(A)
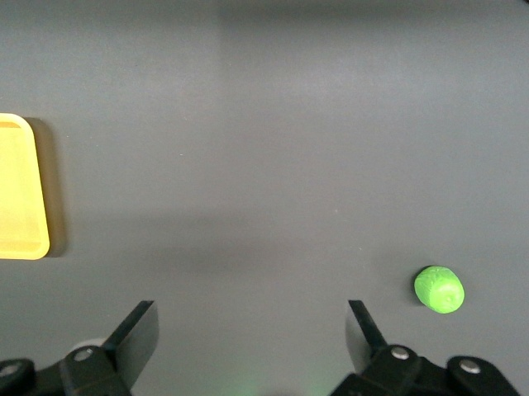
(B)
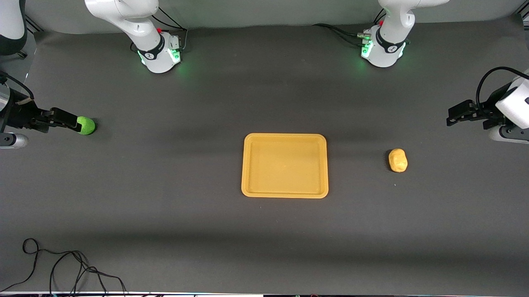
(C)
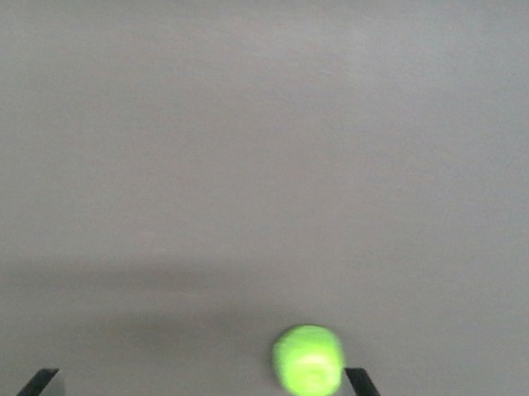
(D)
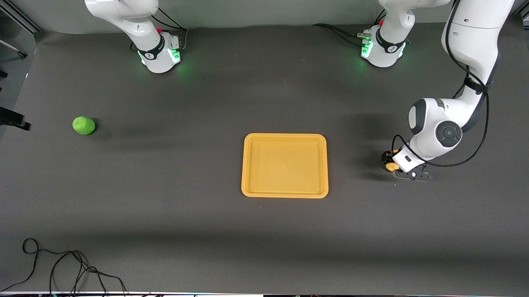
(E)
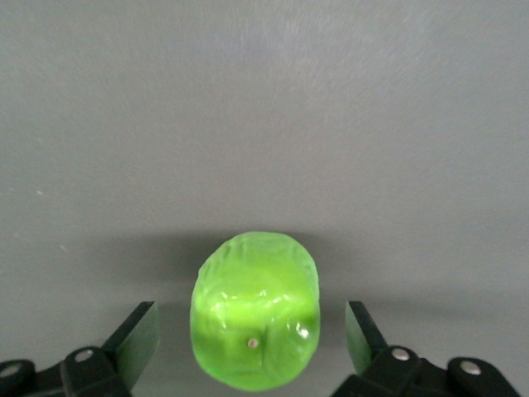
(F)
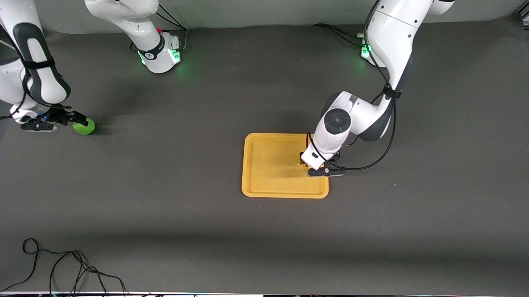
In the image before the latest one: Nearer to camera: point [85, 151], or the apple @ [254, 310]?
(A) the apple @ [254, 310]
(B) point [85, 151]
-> (A) the apple @ [254, 310]
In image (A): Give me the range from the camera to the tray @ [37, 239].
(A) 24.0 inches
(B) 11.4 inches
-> (A) 24.0 inches
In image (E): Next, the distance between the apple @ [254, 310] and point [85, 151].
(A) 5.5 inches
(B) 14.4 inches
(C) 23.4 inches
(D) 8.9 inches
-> (A) 5.5 inches
